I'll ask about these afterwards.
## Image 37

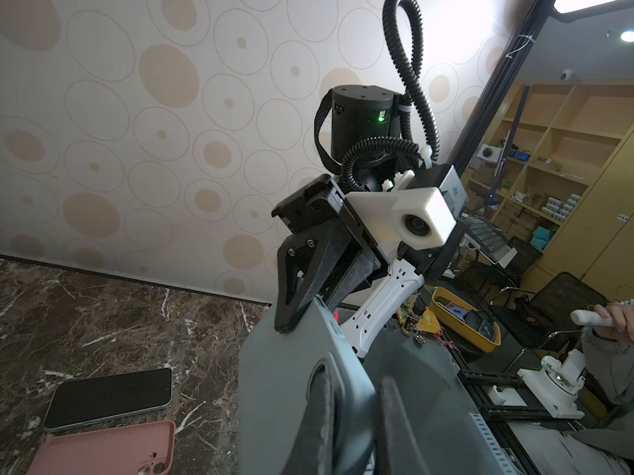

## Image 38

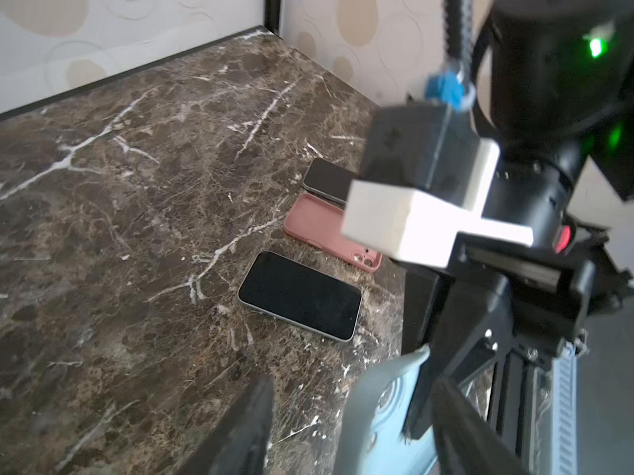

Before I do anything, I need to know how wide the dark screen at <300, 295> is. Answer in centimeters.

7.1

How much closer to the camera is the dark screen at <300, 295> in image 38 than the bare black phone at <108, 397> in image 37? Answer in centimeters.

7.9

